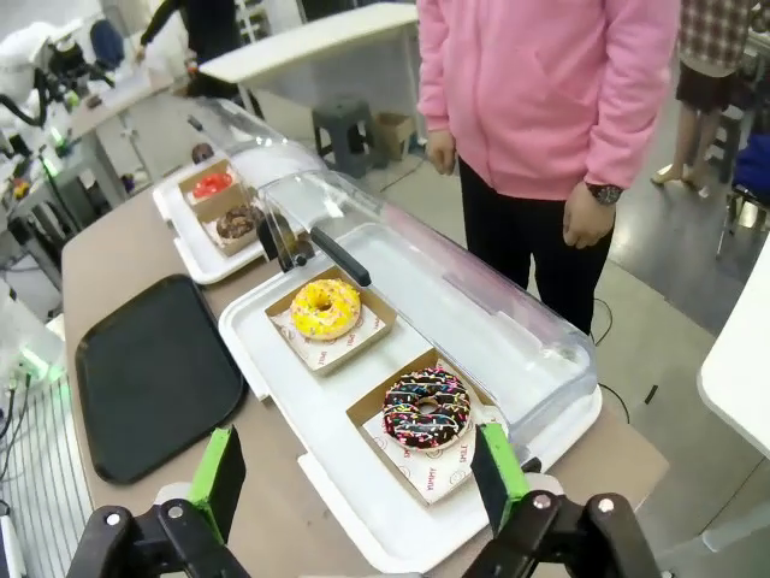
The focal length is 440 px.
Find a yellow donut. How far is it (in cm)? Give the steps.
Pixel: (327, 306)
Opposite edges: (290, 310), (360, 310)
Apparent span = 360 - 290 = 70 px
Real span ≈ 9.4 cm
Distance = focal length · real span / apparent span = 440 · 9.4 / 70 = 59.1 cm
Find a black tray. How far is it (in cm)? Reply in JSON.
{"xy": [161, 382], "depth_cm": 57.7}
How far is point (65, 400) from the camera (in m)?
0.739
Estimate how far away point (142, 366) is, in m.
0.605
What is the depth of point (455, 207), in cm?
220.9
